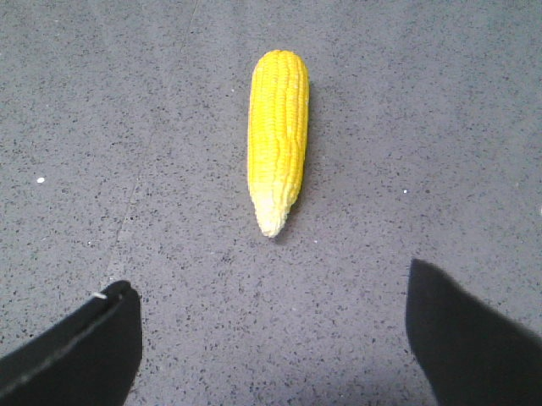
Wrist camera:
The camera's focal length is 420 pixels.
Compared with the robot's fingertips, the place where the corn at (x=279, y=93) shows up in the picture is higher.
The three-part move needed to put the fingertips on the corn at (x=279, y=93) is 0.5 centimeters to the right, 2.8 centimeters up and 25.0 centimeters forward.
